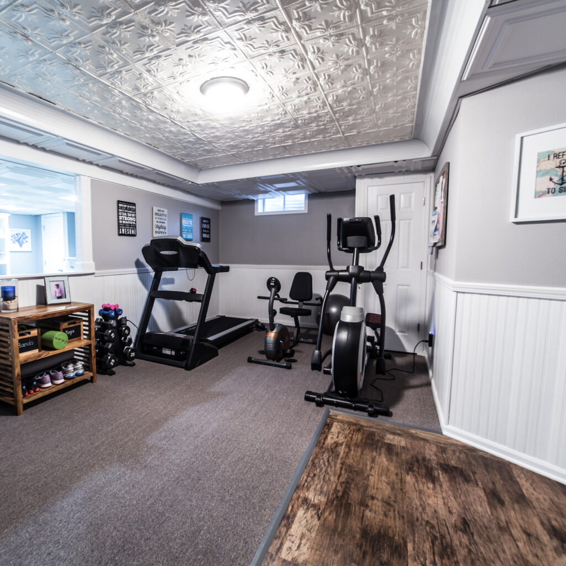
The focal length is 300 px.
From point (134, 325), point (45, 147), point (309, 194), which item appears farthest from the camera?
point (309, 194)

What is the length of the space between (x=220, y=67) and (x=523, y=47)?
1.68m

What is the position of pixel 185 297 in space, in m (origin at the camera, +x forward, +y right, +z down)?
(3.50, -1.15, 0.17)

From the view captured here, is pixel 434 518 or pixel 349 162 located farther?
pixel 349 162

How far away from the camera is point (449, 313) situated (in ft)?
7.13

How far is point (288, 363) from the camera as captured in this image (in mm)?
3283

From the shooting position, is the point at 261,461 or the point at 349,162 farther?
the point at 349,162

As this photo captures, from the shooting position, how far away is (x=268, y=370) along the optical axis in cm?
325

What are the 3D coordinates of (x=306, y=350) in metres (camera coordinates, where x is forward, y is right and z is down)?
(3.96, 0.31, 0.91)

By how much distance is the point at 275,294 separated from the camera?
3994mm

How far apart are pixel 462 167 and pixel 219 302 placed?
4.77m

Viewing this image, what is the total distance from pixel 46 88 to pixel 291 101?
181 cm

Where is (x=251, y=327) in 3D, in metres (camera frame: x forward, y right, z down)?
(4.91, -0.52, 0.74)

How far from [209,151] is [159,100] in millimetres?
1168

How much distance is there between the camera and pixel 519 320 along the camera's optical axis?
1756mm

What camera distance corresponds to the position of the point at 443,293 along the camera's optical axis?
249 cm

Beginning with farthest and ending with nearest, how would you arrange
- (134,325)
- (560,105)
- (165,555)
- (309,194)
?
(309,194), (134,325), (560,105), (165,555)

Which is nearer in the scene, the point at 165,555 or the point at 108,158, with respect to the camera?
the point at 165,555

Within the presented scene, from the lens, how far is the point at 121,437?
2.02 m

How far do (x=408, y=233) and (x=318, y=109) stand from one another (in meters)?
1.98

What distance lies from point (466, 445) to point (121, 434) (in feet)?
7.66

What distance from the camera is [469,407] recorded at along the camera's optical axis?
1974 mm

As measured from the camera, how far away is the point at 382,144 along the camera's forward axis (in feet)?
10.6
